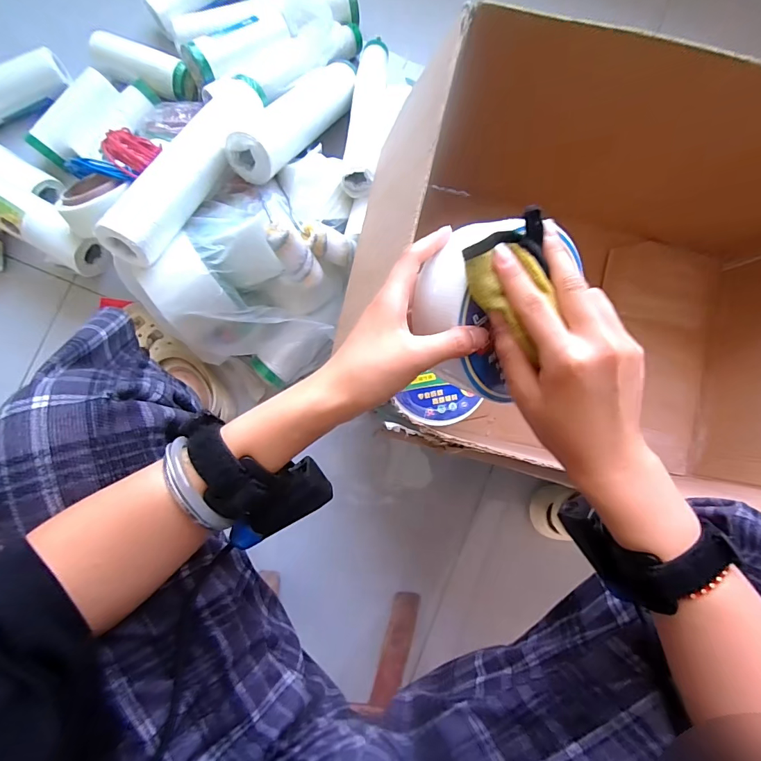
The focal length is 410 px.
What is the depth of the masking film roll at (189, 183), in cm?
56.0
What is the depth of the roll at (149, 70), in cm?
72.3
